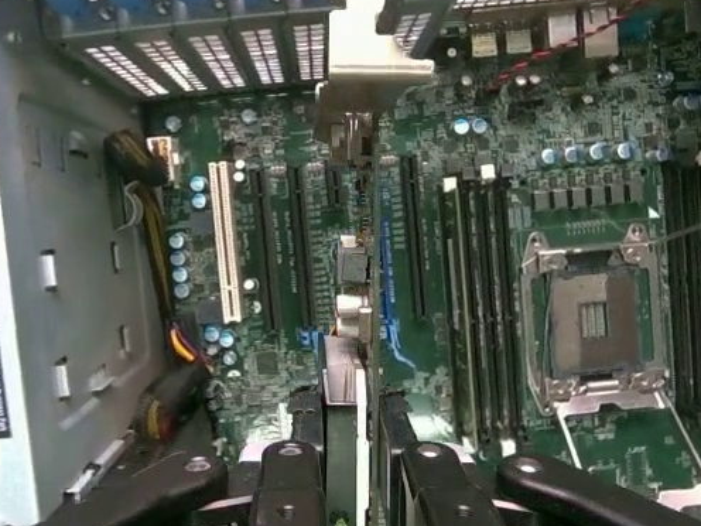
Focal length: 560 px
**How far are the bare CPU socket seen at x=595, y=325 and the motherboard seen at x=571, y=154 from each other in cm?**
9.6

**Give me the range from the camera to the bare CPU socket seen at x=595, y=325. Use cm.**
31.8

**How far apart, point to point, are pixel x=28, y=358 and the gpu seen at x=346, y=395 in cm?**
10.4

